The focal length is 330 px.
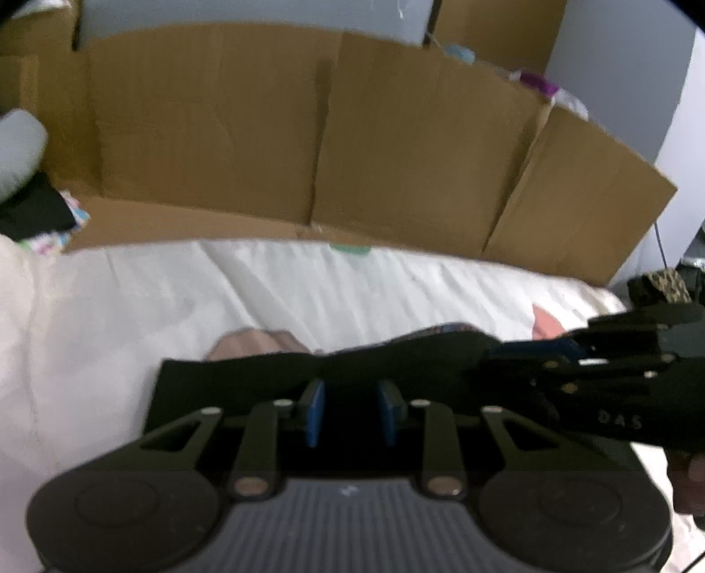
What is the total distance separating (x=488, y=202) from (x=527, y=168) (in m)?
0.055

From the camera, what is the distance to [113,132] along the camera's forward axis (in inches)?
10.03

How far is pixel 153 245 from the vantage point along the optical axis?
9.66 inches

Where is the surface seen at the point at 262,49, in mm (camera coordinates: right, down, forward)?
(-79, -216, 234)

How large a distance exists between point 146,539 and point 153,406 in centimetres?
11.3

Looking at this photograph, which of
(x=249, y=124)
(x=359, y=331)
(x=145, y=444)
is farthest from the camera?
(x=249, y=124)

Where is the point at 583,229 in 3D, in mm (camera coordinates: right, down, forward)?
(265, -71, 310)

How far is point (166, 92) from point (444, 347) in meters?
0.341

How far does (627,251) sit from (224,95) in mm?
503

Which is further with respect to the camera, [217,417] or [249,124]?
[249,124]

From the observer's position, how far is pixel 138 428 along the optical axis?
0.425 feet

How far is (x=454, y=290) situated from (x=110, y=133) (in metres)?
0.384

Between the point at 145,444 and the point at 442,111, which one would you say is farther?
the point at 442,111

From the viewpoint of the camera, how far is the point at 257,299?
0.221 metres

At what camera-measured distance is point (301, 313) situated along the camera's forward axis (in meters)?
0.221

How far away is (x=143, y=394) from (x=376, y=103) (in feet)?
0.904

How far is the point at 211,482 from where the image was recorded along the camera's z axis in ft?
0.181

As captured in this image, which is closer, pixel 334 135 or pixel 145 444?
pixel 145 444

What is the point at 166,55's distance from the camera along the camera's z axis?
0.746 feet

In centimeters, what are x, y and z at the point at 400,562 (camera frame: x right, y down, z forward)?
(0.8, 4.1, 3.7)

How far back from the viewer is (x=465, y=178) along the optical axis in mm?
292

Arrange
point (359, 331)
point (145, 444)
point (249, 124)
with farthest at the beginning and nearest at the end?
point (249, 124), point (359, 331), point (145, 444)

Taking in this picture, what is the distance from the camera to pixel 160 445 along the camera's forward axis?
0.069 metres
